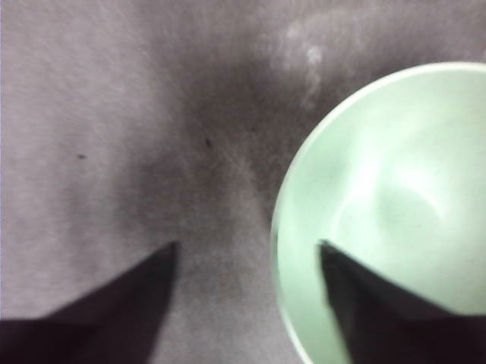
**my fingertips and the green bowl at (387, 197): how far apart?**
Something like 11.0 centimeters.

